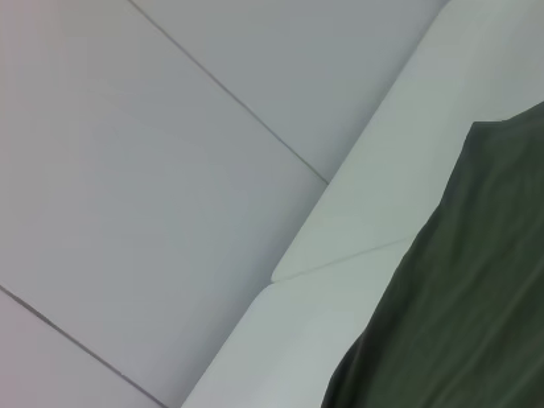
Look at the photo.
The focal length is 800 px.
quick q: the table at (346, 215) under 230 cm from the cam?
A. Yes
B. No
A
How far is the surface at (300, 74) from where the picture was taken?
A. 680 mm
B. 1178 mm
B
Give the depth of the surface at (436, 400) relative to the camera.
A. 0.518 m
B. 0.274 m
A
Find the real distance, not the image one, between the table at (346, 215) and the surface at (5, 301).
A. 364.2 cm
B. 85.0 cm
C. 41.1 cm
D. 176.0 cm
C
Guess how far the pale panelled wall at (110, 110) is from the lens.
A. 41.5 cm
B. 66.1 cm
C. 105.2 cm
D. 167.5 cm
C
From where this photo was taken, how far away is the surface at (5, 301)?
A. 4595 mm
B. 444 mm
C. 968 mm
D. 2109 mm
C
